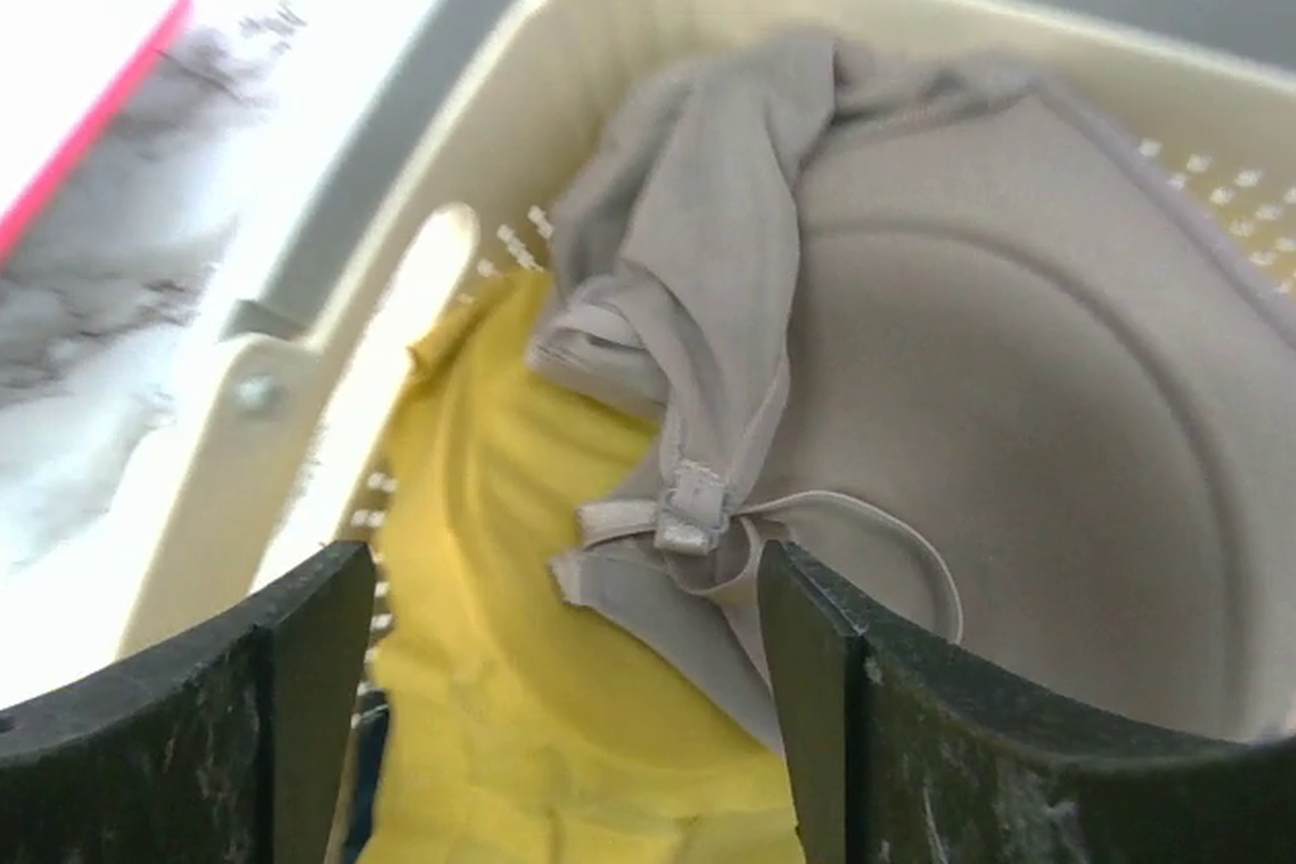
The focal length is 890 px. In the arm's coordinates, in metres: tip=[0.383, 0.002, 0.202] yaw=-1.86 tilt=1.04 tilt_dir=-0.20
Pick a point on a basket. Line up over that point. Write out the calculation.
Basket: pixel (1282, 81)
Going straight down, the gripper lands at: (611, 564)
Gap right in the image ~ 0.128 m
Gap up in the image ~ 0.084 m
Image right, in the arm's axes = (cos(yaw), sin(yaw)) = (cos(-1.86), sin(-1.86)) = (-0.285, -0.958)
Image up, in the arm's axes = (-sin(yaw), cos(yaw)) = (0.958, -0.285)
Move = gap right * image right + gap up * image up = 0.128 * (-0.285, -0.958) + 0.084 * (0.958, -0.285) = (0.044, -0.147) m
Goal = tip + move = (0.383, 0.002) + (0.044, -0.147) = (0.427, -0.145) m
Distance to move = sqrt(0.044**2 + (-0.147)**2) = 0.153 m
Lined up to begin with (within 0.02 m)? 0.153 >= 0.02, so no
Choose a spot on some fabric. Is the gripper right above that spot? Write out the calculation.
Fabric: pixel (580, 809)
Going straight down, the gripper lands at: (611, 564)
Gap right in the image ~ -0.006 m
Gap up in the image ~ -0.053 m
Image right, in the arm's axes = (cos(yaw), sin(yaw)) = (cos(-1.86), sin(-1.86)) = (-0.285, -0.958)
Image up, in the arm's axes = (-sin(yaw), cos(yaw)) = (0.958, -0.285)
Move = gap right * image right + gap up * image up = -0.006 * (-0.285, -0.958) + (-0.053) * (0.958, -0.285) = (-0.049, 0.021) m
Goal = tip + move = (0.383, 0.002) + (-0.049, 0.021) = (0.334, 0.023) m
Distance to move = sqrt((-0.049)**2 + 0.021**2) = 0.053 m
Lined up (within 0.02 m)? 0.053 >= 0.02, so no
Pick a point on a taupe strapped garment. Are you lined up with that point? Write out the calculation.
Taupe strapped garment: pixel (978, 374)
Going straight down, the gripper lands at: (611, 564)
Gap right in the image ~ 0.077 m
Gap up in the image ~ 0.035 m
Image right, in the arm's axes = (cos(yaw), sin(yaw)) = (cos(-1.86), sin(-1.86)) = (-0.285, -0.958)
Image up, in the arm's axes = (-sin(yaw), cos(yaw)) = (0.958, -0.285)
Move = gap right * image right + gap up * image up = 0.077 * (-0.285, -0.958) + 0.035 * (0.958, -0.285) = (0.012, -0.084) m
Goal = tip + move = (0.383, 0.002) + (0.012, -0.084) = (0.395, -0.082) m
Distance to move = sqrt(0.012**2 + (-0.084)**2) = 0.085 m
Lined up (within 0.02 m)? 0.085 >= 0.02, so no
